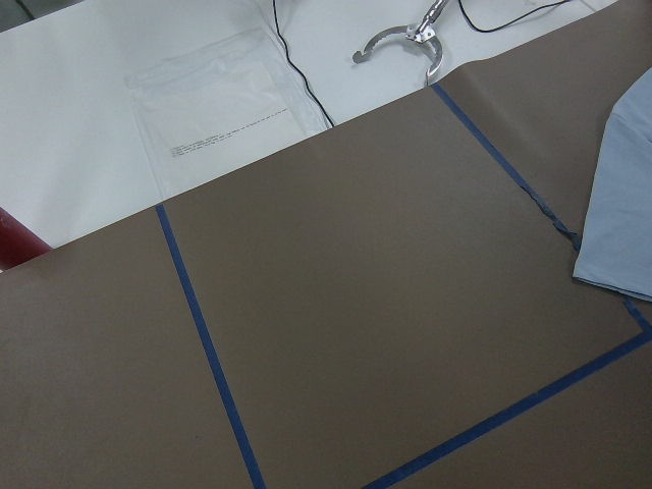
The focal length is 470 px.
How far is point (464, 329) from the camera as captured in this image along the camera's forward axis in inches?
19.04

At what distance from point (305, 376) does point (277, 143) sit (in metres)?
0.420

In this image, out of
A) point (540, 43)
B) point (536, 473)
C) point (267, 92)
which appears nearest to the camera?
point (536, 473)

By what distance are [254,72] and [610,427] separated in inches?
29.41

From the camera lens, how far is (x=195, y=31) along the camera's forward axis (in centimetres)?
92.6

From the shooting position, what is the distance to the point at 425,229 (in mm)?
544

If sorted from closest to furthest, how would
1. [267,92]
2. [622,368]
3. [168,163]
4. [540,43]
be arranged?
[622,368], [540,43], [168,163], [267,92]

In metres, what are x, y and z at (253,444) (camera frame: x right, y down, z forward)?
(-0.070, 0.188, 0.452)

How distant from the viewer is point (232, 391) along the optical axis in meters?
0.478

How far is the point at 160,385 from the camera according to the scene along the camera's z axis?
48.9cm

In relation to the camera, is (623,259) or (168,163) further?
(168,163)

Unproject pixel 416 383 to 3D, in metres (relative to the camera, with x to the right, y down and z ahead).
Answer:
(0.088, 0.133, 0.463)

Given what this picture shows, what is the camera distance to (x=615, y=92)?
24.13 inches

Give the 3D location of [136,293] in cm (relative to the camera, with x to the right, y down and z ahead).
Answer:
(-21.8, 5.3, 54.3)

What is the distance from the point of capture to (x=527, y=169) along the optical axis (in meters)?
0.569

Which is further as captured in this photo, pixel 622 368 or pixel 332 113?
pixel 332 113

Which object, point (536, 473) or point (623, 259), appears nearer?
point (536, 473)

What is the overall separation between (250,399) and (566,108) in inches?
20.69

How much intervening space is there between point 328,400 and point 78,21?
37.65 inches

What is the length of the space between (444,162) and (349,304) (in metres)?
0.219

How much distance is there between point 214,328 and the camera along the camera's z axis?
1.681ft

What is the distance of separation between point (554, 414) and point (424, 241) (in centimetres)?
21.3

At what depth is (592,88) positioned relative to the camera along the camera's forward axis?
620 mm
